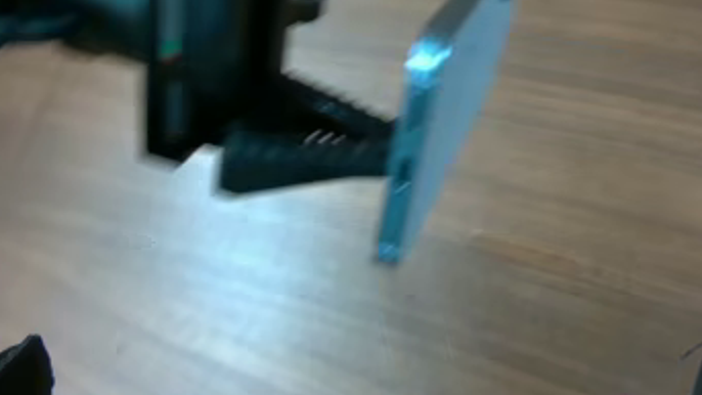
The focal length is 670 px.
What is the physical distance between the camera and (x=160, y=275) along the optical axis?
59.5 centimetres

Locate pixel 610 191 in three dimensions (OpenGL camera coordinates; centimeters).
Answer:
(20.3, 0.5, -51.2)

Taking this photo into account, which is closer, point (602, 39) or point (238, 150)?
point (238, 150)

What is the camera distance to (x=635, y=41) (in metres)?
0.547

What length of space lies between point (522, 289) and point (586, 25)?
0.786ft

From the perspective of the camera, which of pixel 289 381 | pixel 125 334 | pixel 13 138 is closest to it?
pixel 289 381

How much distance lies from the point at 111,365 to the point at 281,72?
41.3 cm

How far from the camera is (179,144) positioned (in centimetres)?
23.0

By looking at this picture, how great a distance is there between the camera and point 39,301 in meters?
0.621

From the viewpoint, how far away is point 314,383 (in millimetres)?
527

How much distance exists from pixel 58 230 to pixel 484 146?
15.93 inches

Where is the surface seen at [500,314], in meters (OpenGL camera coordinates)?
(0.113, -0.087, -0.505)

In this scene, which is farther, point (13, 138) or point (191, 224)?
point (13, 138)

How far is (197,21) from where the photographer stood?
0.650 ft

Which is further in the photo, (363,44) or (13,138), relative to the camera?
(13,138)

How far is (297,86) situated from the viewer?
26.4 cm

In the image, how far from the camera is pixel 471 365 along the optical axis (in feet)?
1.637

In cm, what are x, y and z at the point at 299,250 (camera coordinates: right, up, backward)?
(-4.2, -4.3, -56.6)

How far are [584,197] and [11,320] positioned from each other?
51.5 centimetres

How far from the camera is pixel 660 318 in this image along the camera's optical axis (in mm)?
474

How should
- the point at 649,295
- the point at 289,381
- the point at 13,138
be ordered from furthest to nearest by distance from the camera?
the point at 13,138 > the point at 289,381 > the point at 649,295

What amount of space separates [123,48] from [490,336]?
36.9 cm

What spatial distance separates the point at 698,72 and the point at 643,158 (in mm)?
89
